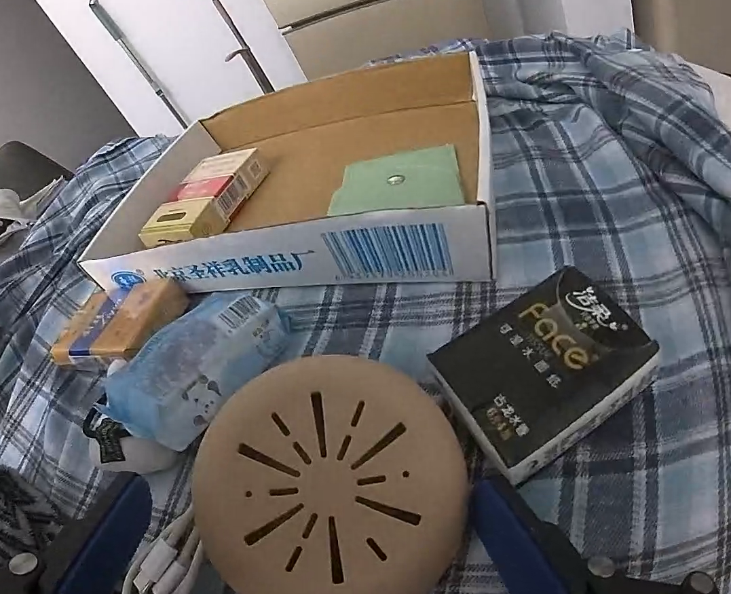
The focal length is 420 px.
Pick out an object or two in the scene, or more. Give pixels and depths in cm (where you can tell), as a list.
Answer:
- blue tissue pack [201, 376]: 13.7 cm
- plaid cloth [683, 328]
- round tan soft disc [332, 491]: 10.1 cm

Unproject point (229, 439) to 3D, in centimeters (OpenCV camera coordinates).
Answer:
(-3.9, 4.1, 11.0)

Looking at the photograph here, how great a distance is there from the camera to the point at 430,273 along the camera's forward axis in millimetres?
169

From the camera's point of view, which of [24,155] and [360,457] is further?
[24,155]

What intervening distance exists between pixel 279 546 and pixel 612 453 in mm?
104

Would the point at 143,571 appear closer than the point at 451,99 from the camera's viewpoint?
Yes

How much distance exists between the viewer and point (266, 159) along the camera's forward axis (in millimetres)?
306

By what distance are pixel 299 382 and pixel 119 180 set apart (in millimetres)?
410

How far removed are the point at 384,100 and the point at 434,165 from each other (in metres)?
0.098

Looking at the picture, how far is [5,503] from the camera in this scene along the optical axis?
0.422 feet

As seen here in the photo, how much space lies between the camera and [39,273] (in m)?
0.322

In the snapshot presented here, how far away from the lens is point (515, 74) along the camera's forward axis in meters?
0.276

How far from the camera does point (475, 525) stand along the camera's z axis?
0.100 meters

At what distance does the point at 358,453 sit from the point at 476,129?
0.713 ft

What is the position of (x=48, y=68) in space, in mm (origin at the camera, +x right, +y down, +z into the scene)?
(-2321, -1937, 2192)

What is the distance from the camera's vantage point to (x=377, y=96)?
287 millimetres

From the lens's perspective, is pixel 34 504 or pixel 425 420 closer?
pixel 425 420

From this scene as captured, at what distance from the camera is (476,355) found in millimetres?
123
